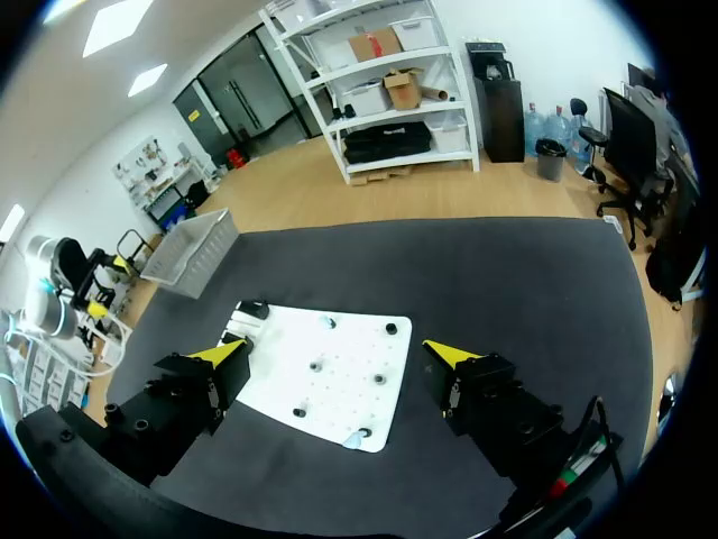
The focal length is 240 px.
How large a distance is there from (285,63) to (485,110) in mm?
2851

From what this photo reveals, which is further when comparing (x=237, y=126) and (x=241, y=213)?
(x=237, y=126)

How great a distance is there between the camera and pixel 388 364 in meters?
0.241

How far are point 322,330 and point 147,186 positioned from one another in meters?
4.444

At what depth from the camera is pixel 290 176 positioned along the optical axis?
8.775 feet

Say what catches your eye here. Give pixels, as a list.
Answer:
- grey box [191, 250]

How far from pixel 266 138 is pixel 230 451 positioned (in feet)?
14.446

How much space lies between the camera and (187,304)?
0.477 m

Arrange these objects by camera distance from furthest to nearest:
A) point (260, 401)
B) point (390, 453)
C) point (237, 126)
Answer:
point (237, 126)
point (260, 401)
point (390, 453)

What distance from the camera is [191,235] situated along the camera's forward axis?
0.691 metres

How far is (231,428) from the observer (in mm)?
245

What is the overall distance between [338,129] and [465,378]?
6.231ft

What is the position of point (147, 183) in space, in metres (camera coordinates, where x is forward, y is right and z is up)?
(2.883, -3.381, 1.356)

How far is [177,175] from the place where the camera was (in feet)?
10.949

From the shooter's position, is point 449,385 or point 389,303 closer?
point 449,385

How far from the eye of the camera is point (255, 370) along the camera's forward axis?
0.294m

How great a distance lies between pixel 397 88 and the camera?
1.208 metres

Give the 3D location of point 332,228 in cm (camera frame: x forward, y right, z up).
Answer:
(45.3, -2.1, 6.5)
